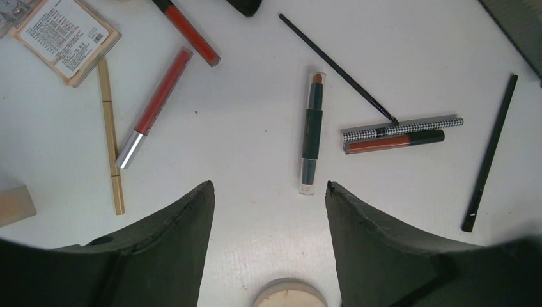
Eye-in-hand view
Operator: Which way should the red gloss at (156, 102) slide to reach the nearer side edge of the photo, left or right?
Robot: left
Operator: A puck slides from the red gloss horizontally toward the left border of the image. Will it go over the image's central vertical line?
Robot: no
